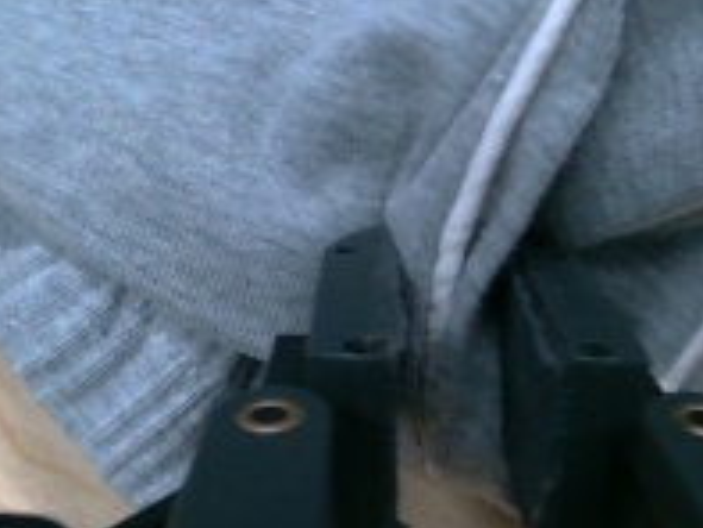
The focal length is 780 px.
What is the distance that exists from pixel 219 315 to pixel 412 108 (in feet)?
0.13

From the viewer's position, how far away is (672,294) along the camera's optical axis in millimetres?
96

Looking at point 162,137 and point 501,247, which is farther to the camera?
point 162,137

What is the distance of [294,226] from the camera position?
4.02 inches

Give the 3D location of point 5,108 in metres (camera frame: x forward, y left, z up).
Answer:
(0.122, 0.053, 0.024)

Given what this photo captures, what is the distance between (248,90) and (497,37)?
3.6 centimetres

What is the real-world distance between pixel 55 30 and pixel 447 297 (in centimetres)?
8.0

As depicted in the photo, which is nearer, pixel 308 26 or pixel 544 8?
pixel 544 8

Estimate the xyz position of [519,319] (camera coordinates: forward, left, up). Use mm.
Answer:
(86, -19, -6)

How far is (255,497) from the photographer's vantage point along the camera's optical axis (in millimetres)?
60

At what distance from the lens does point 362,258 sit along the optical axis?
93mm

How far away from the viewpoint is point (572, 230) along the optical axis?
0.09 meters

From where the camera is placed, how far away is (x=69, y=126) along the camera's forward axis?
0.12 meters

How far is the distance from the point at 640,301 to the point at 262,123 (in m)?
0.06

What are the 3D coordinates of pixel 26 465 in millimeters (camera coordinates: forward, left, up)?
(136, 56, -35)

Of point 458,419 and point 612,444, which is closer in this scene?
point 612,444

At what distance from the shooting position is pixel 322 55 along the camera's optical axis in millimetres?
102

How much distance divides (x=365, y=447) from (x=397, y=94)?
0.05 meters

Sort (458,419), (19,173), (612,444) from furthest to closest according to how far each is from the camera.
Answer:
(19,173) → (458,419) → (612,444)

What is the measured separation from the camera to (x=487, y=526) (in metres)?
0.12

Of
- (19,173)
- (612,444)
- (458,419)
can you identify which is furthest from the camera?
(19,173)

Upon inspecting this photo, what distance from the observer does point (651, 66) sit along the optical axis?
0.08m

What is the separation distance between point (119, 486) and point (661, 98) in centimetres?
8.9
